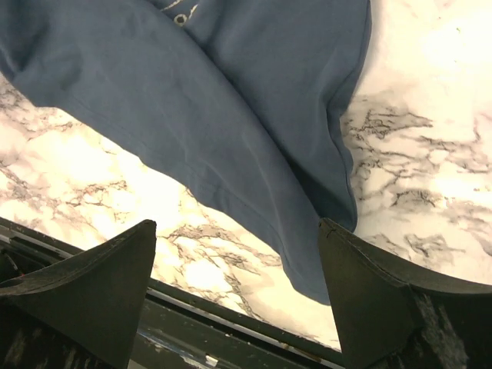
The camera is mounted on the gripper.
Distance the end effector must still advance to draw level with the fabric at (226, 92)? [inches]
Answer: 5.0 inches
The fabric at (226, 92), left or right of the fingertips, and how much? [inches]
Answer: 0.4 inches to the left
